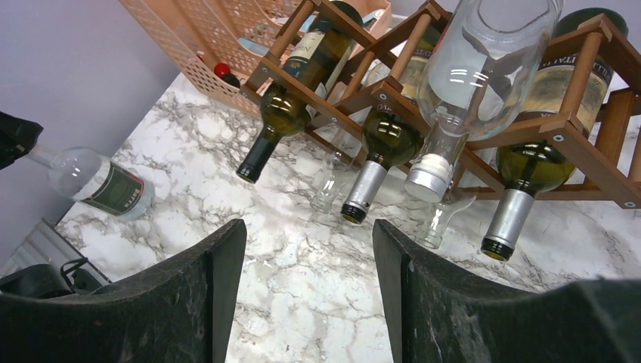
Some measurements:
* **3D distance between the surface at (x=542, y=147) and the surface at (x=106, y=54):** 81.3 centimetres
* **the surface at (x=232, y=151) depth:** 64.8 centimetres
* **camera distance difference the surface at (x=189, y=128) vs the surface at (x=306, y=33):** 24.8 centimetres
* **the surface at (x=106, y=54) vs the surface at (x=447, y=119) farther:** the surface at (x=106, y=54)
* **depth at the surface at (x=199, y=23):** 64.2 centimetres
